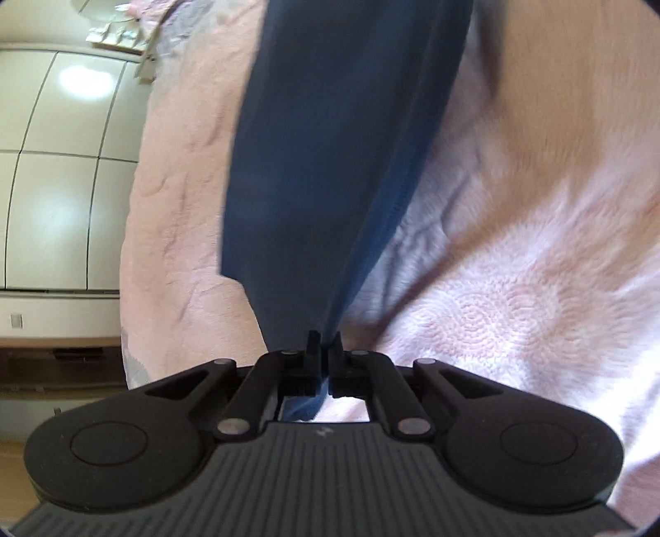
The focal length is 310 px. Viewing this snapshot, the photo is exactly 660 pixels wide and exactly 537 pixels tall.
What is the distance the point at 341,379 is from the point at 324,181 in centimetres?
10.6

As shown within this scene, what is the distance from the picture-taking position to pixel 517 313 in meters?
0.112

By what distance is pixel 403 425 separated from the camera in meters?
0.061

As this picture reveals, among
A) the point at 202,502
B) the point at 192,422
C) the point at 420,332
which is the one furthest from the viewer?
the point at 420,332

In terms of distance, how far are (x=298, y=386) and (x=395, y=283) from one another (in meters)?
0.077

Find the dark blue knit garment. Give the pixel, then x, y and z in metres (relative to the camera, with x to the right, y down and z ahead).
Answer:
(330, 145), at (0.001, -0.065, 0.161)

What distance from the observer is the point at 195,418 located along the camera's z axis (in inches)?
2.44

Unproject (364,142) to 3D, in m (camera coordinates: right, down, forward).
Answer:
(0.019, -0.063, 0.151)

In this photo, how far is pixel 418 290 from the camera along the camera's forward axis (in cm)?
14.3

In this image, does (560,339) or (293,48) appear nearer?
(560,339)

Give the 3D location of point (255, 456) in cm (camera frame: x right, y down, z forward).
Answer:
(-1.5, 3.9, 5.2)

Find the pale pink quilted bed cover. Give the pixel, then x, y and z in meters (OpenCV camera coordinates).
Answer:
(516, 289), at (0.079, 0.011, 0.113)

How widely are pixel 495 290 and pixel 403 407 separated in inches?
3.05

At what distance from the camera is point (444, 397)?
0.071 metres

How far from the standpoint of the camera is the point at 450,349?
0.433 ft

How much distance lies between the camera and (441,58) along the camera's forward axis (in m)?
0.114

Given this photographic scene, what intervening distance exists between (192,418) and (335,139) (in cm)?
14.8

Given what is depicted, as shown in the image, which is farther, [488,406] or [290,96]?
[290,96]

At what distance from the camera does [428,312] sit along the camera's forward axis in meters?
0.140
